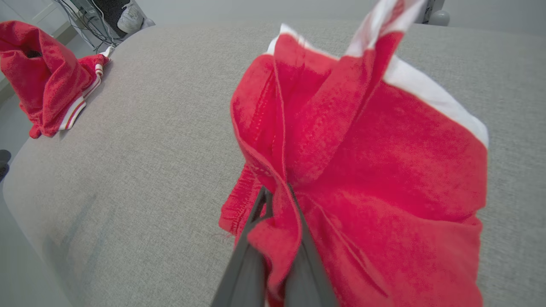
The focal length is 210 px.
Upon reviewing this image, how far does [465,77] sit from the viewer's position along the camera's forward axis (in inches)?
6.81

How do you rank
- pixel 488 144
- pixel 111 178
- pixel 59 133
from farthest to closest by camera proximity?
pixel 59 133 → pixel 111 178 → pixel 488 144

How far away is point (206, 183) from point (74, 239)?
15.9 cm

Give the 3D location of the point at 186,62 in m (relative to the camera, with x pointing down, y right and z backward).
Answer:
(-0.125, -0.118, -0.288)

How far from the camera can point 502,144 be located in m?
0.143

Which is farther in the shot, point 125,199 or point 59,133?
point 59,133

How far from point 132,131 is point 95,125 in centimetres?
8.3

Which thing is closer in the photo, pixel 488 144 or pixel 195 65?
pixel 488 144

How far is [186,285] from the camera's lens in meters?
0.158

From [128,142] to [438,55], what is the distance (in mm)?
342

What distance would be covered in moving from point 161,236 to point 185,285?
46 millimetres

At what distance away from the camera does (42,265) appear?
0.208 metres

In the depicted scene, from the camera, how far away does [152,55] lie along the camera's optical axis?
1.078ft

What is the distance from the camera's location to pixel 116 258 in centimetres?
18.4

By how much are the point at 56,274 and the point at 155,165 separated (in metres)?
0.146

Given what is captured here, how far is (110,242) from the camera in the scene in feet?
0.632

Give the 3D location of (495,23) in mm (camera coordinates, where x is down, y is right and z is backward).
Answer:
(-198, 345, -298)

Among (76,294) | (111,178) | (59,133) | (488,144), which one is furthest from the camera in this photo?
(59,133)

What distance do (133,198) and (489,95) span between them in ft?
1.085

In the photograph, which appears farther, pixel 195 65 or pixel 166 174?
pixel 195 65

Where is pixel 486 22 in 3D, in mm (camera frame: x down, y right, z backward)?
(-201, 334, -303)

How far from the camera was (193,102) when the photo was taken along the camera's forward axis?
0.802ft

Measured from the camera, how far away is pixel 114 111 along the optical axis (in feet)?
0.938
